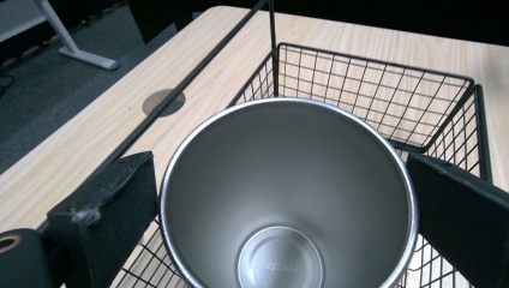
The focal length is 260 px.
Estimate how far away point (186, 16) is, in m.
1.366
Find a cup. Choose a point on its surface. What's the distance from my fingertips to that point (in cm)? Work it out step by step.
Where the fingertips would meet: pixel (276, 161), depth ≈ 11.4 cm
Cup: pixel (287, 198), depth ≈ 15.8 cm
Forward = object depth − fingertip depth = 15.8 − 11.4 = 4.4 cm
Right of the fingertips ≈ 1.0 cm
Down from the fingertips ≈ 2.6 cm
Total distance = √(forward² + right² + down²) = √(4.4² + 1.0² + 2.6²) = 5.2 cm
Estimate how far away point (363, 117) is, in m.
0.266
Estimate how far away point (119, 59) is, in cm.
159.5
